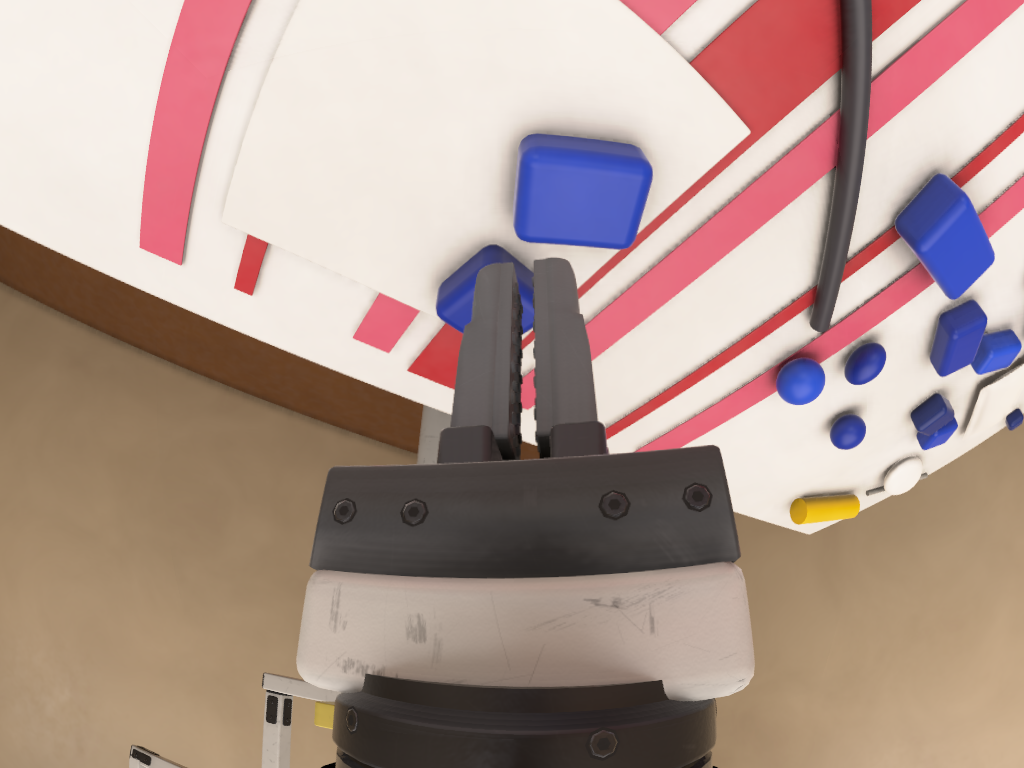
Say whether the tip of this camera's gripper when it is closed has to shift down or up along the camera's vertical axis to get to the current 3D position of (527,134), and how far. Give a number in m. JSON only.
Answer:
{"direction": "up", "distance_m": 0.083}

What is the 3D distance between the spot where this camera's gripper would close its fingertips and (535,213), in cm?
7.8

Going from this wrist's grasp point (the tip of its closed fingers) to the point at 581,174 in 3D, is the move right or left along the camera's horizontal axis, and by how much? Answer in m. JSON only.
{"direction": "right", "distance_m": 0.025}

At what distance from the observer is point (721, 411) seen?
0.37 metres

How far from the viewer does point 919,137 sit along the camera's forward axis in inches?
6.19

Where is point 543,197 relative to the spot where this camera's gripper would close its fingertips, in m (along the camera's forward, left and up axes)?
(0.056, -0.009, 0.051)

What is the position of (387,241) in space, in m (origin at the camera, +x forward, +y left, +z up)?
(0.227, 0.066, 0.076)

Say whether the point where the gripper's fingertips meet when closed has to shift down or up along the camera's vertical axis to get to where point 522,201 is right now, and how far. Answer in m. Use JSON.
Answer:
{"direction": "up", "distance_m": 0.051}

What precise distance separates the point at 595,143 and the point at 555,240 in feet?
0.16

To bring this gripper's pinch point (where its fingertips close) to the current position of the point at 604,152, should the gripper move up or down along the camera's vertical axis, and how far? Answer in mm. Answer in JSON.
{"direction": "up", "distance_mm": 70}

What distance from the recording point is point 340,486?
0.07 meters

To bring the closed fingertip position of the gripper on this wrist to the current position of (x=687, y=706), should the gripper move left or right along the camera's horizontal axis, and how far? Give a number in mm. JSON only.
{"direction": "right", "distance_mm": 19}

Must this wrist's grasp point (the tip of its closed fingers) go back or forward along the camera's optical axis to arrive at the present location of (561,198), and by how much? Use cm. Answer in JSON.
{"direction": "forward", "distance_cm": 5.7}

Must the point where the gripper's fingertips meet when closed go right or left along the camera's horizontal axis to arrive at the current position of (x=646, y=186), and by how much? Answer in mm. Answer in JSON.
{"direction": "right", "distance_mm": 54}

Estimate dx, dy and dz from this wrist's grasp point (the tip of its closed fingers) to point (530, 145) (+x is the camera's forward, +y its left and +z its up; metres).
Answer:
(0.045, -0.003, 0.071)

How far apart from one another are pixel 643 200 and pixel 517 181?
5.7cm

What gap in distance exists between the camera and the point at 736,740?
1.22m

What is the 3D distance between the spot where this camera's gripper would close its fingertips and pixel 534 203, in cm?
7.7

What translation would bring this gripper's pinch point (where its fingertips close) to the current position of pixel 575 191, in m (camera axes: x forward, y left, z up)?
(0.054, -0.023, 0.054)

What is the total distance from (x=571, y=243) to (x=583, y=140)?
49 mm
